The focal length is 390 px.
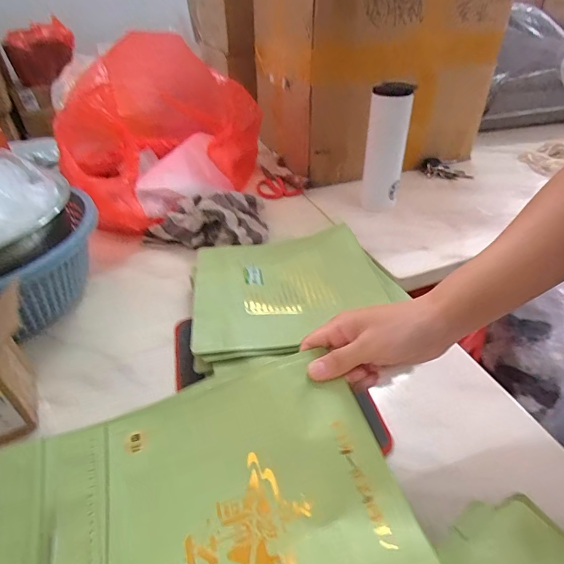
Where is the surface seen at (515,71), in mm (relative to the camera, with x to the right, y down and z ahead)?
(629, -566, 1043)

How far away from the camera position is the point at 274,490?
282 mm

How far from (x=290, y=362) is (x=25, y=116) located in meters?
2.376

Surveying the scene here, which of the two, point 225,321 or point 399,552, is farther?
point 225,321

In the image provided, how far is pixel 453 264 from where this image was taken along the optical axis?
0.609m

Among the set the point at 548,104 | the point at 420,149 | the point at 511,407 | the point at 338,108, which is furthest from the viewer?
the point at 548,104

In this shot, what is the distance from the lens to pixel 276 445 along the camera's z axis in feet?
0.981

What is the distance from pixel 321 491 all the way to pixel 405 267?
1.336ft

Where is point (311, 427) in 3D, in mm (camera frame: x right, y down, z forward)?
(23, 113, 301)

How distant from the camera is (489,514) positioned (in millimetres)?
293

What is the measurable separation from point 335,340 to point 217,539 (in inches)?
6.71

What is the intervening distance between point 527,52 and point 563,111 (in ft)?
0.687

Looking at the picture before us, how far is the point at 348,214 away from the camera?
2.434 ft

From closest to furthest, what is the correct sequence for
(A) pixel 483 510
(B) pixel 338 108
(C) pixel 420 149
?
(A) pixel 483 510 < (B) pixel 338 108 < (C) pixel 420 149

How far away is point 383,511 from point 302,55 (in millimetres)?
838

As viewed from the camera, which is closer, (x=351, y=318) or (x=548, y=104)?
(x=351, y=318)

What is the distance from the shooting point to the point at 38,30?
2.187 meters

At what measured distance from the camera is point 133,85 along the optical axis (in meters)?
0.806

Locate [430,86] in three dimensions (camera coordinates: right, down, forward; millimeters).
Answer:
(307, -406, 804)

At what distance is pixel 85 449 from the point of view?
310mm

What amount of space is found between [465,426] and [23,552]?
1.316 ft

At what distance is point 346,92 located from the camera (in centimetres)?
73.5

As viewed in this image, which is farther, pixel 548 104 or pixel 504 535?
pixel 548 104
